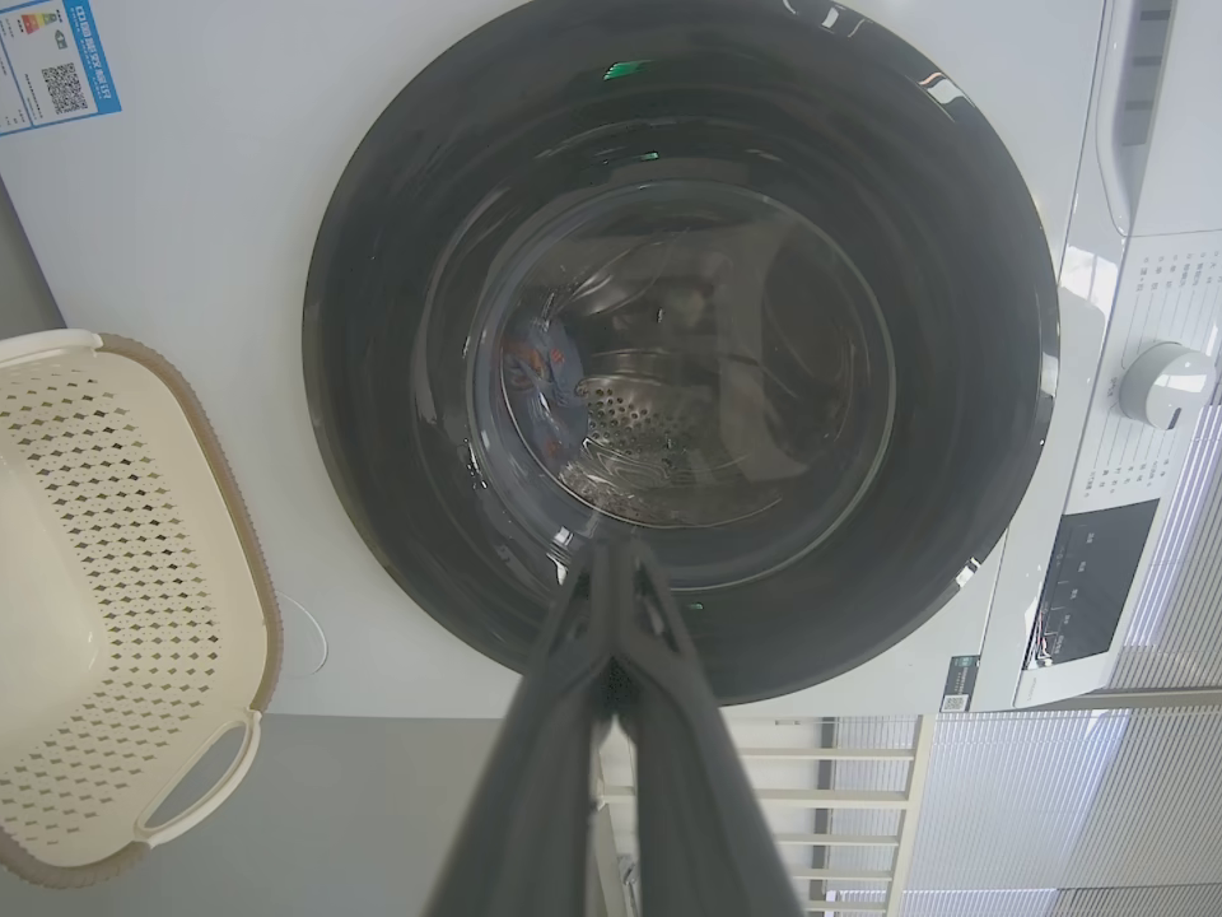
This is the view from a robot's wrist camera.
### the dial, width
approximately 5.6 centimeters

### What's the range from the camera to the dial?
approximately 39.6 centimeters

